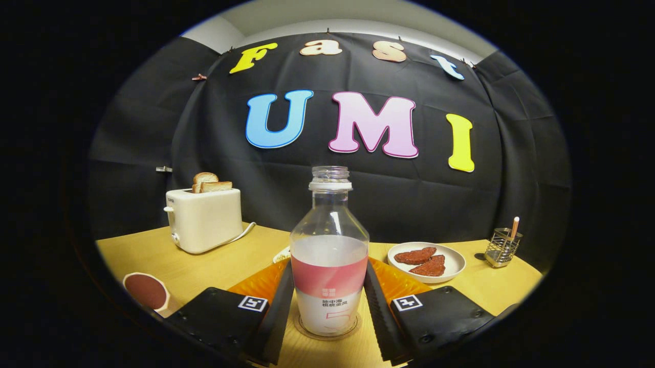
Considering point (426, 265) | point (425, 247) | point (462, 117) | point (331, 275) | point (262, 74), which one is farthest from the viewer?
point (262, 74)

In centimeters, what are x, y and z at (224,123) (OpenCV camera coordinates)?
(-56.3, -40.2, 68.4)

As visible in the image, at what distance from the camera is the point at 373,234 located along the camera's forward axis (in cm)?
61.0

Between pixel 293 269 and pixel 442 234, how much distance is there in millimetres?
689

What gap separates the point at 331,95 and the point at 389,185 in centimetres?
48.8

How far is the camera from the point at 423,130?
0.558 metres

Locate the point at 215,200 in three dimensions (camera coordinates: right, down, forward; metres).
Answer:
(-0.289, 0.028, 0.344)

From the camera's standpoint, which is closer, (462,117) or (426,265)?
(426,265)

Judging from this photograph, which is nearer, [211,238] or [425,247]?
[211,238]

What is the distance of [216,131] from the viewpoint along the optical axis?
27.33 inches

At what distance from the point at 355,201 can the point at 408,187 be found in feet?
0.676

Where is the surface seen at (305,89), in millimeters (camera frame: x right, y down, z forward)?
(-118, -520, 614)

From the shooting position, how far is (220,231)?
1.186 ft

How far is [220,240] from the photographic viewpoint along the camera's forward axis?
357 millimetres

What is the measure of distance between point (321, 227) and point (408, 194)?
558 millimetres

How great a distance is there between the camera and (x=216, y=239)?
0.344m

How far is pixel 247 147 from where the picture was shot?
669 millimetres

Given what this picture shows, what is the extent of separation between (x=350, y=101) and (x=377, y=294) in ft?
2.316

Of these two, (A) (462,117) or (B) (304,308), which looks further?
(A) (462,117)

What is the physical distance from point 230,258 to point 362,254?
1.156 ft

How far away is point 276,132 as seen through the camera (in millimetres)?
642

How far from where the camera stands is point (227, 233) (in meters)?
0.389

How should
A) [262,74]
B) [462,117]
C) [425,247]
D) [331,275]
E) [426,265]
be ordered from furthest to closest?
[262,74] > [462,117] > [425,247] > [426,265] > [331,275]
